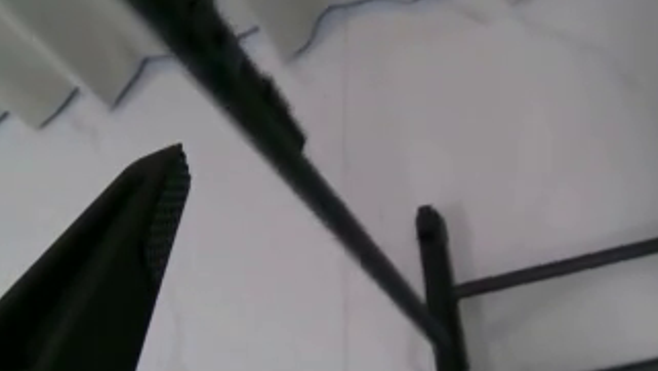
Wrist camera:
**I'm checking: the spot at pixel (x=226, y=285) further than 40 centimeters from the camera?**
Yes.

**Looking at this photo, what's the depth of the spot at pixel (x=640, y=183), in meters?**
About 0.839 meters.

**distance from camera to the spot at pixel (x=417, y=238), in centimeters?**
About 89.8 centimeters.

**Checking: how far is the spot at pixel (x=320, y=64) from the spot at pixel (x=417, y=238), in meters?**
About 0.430 meters.

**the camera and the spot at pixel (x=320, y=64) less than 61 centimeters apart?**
No.

